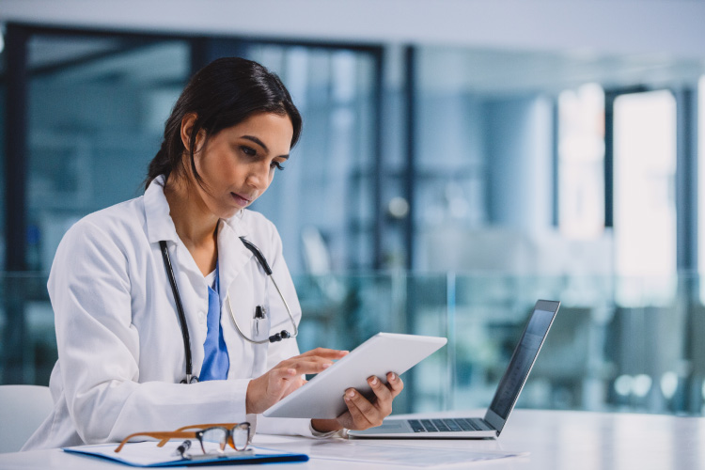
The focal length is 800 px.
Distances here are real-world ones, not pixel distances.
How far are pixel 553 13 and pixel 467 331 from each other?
250 centimetres

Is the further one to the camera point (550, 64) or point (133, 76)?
point (550, 64)

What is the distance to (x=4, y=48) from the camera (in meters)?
4.41

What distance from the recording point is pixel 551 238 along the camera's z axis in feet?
14.3

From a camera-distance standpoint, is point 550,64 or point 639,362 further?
point 550,64

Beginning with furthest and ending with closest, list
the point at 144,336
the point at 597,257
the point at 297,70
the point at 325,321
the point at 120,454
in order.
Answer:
the point at 297,70
the point at 597,257
the point at 325,321
the point at 144,336
the point at 120,454

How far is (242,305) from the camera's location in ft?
5.54

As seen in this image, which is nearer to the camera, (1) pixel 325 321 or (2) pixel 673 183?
(1) pixel 325 321

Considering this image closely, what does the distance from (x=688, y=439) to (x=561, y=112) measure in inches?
318

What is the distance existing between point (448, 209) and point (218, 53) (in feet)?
14.9

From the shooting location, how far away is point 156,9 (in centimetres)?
454

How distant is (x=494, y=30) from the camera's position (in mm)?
5082

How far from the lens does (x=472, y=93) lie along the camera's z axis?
9.17 meters

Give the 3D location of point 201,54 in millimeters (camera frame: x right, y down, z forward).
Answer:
(-889, -1061, 4742)

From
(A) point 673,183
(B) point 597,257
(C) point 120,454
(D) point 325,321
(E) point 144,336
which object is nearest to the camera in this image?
(C) point 120,454

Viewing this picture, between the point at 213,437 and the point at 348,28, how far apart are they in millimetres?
4122

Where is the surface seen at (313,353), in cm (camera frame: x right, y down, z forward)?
(-6, 19, 130)

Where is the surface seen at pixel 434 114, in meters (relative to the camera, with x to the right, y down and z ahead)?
(0.91, -1.34, 8.93)

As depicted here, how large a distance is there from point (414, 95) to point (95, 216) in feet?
15.0

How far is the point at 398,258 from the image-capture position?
231 inches

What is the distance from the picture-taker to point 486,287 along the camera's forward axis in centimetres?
363

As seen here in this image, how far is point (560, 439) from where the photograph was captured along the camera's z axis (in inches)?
54.5

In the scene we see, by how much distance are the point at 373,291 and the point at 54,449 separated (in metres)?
2.39
